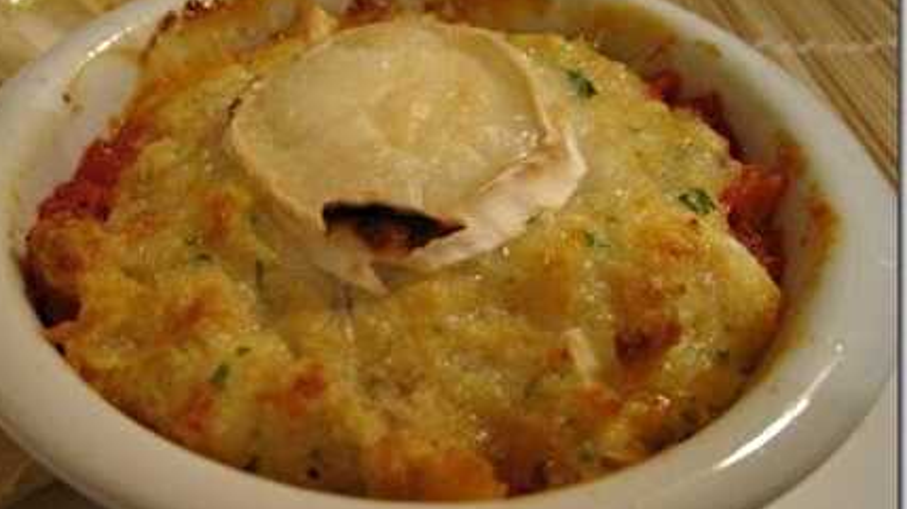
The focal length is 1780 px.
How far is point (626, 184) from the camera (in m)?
0.245
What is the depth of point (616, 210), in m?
0.240
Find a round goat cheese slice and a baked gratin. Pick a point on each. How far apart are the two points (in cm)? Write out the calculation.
Round goat cheese slice: pixel (406, 144), depth ~ 24.2 cm
Baked gratin: pixel (406, 254), depth ~ 23.2 cm
Offset in the image plane ~ 1.5 cm
Depth offset = 24.2 - 23.2 = 1.0 cm
Distance = sqrt(offset in the image plane**2 + depth offset**2) = sqrt(1.5**2 + 1.0**2) = 1.8 cm
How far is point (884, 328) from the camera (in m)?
0.229
